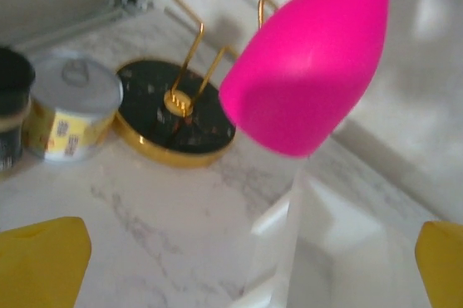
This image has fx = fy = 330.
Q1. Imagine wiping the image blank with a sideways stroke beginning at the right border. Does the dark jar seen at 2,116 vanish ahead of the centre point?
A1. No.

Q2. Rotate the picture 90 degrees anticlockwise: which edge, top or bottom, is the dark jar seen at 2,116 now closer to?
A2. Bottom.

